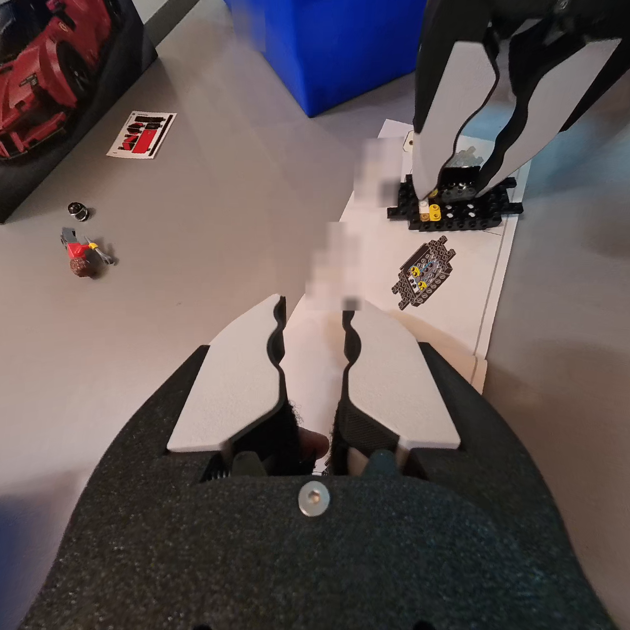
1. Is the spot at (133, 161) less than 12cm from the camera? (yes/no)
No
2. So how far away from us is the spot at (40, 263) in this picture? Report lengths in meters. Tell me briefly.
The camera sees the spot at (40, 263) at a depth of 0.231m.
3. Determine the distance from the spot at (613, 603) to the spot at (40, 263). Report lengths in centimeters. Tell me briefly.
The actual distance between the spot at (613, 603) and the spot at (40, 263) is close to 44.0cm.
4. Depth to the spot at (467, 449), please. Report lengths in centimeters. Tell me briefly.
The distance from the camera to the spot at (467, 449) is 6.1cm.
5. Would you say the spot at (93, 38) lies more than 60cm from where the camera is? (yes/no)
No
